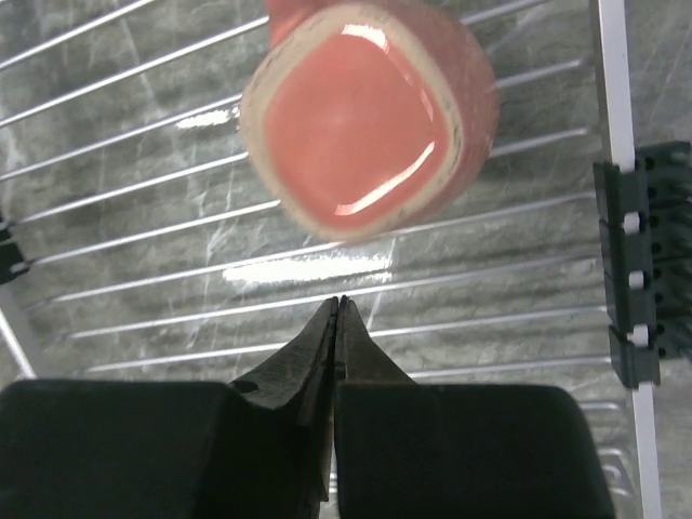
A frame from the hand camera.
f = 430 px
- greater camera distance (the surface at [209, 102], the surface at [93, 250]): the surface at [93, 250]
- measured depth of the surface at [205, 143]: 23.6 centimeters
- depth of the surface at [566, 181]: 19.8 centimeters
